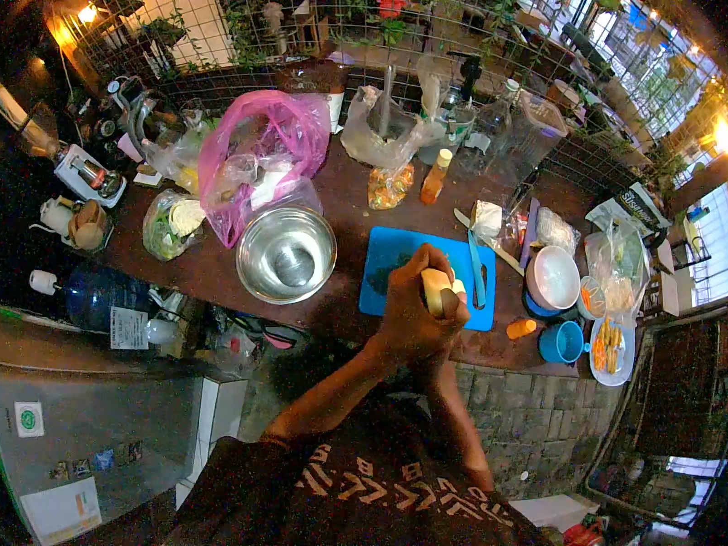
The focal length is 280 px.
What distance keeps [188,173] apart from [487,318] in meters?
0.774

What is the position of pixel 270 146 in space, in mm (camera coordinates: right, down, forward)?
(-225, -311, 606)

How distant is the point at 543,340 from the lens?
556 mm

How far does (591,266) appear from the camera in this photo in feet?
1.981

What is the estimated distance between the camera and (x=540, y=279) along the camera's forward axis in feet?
1.940

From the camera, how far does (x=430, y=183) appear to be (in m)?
0.584

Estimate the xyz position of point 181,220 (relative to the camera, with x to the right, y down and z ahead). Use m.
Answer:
(-0.435, -0.131, 0.561)

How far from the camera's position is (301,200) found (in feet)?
2.035

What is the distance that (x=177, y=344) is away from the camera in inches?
37.35

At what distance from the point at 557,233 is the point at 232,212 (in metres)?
0.794

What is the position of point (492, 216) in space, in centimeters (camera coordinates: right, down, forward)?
(29.6, -13.1, 59.0)

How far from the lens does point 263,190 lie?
603mm

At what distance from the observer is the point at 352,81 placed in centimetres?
61.9

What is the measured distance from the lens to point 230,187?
54.4 cm
